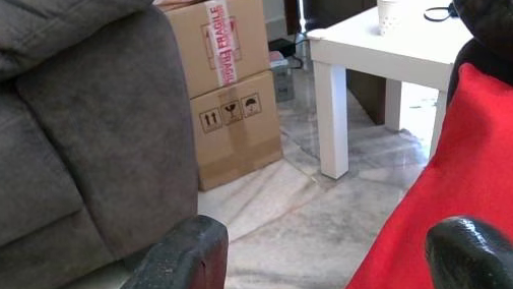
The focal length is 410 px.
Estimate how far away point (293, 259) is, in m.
0.801
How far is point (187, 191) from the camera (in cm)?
74.1
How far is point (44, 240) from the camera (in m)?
0.635
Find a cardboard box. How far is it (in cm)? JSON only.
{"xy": [238, 141], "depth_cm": 96.7}
